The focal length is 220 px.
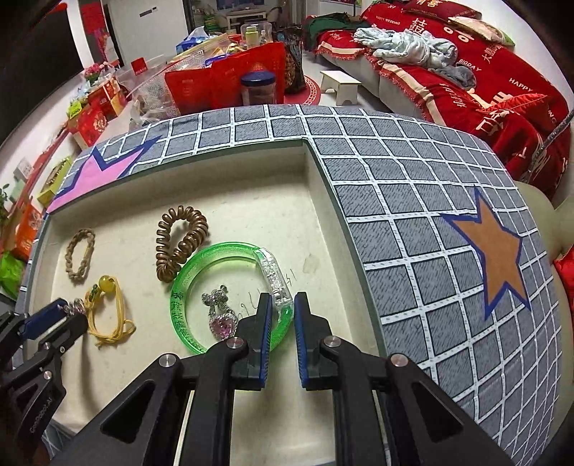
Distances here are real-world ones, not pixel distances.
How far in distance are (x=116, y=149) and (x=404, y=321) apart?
0.389 metres

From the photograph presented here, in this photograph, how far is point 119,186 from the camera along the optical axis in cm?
15.1

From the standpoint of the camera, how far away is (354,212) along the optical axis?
0.167 m

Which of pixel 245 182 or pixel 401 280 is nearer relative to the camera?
pixel 401 280

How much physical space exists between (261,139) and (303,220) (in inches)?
4.64

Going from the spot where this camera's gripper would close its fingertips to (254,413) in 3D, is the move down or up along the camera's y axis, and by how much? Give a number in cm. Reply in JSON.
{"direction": "down", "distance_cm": 6.1}

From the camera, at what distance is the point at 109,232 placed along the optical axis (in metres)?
0.161

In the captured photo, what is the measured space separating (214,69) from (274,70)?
0.193 metres

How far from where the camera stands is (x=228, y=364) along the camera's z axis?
0.215ft

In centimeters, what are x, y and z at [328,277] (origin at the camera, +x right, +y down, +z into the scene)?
(3.1, 2.1, 14.1)

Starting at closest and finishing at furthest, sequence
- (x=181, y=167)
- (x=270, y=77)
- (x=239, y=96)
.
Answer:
(x=181, y=167) < (x=270, y=77) < (x=239, y=96)

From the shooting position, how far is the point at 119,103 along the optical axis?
1482 mm

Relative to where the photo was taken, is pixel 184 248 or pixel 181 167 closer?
pixel 184 248

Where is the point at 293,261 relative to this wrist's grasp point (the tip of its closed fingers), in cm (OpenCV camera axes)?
(0.7, -2.6, 1.7)

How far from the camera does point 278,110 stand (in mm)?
239

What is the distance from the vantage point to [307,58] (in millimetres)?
1932

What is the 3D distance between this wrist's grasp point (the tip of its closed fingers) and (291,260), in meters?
0.032

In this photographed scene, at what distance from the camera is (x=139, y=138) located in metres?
0.237

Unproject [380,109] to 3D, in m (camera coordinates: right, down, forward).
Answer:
(0.679, -0.927, 1.188)

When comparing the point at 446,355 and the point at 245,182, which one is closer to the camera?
the point at 446,355

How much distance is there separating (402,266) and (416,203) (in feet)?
0.227

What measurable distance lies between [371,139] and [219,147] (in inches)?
6.79

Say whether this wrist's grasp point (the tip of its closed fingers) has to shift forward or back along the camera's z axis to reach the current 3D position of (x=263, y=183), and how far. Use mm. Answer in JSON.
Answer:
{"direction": "forward", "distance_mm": 47}

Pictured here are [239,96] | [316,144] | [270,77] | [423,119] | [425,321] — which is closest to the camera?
[425,321]

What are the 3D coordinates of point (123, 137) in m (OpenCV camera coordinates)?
(-0.239, -0.164, 0.243)

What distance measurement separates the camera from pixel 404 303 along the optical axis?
0.131 metres

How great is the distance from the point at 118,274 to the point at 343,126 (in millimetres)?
275
